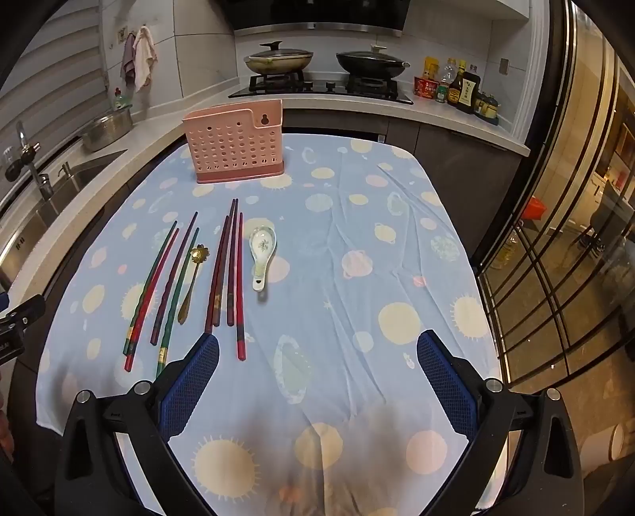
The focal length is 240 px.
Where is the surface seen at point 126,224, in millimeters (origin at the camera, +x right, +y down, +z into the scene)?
(-371, -81, 362)

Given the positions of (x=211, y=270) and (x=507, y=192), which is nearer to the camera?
(x=211, y=270)

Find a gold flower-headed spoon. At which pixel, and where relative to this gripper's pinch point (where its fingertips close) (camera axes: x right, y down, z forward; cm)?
(199, 254), offset (-16.7, -5.4, 18.4)

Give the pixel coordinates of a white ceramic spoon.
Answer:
(261, 254)

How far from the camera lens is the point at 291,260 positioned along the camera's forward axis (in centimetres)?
32.0

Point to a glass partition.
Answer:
(556, 238)

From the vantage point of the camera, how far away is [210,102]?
0.785 m

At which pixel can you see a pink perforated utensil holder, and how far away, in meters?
(235, 146), 0.394 meters

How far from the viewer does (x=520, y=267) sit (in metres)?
0.900

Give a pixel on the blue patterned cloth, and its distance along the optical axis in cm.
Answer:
(357, 246), 33.9 cm

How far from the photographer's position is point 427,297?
0.289 metres

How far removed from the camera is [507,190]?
858 millimetres

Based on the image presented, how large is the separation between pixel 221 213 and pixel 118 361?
0.280 metres

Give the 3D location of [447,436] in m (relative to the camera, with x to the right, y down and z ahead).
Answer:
(0.129, 0.171, 0.179)

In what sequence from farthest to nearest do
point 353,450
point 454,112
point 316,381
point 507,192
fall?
1. point 507,192
2. point 454,112
3. point 316,381
4. point 353,450

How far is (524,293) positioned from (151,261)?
173.4 centimetres

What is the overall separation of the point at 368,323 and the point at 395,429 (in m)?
0.121

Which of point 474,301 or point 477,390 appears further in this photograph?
point 474,301

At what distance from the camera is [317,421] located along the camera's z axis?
19.6cm

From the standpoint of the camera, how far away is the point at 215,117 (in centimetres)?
34.1

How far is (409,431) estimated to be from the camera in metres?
0.187

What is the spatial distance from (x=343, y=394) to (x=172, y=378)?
0.182 metres
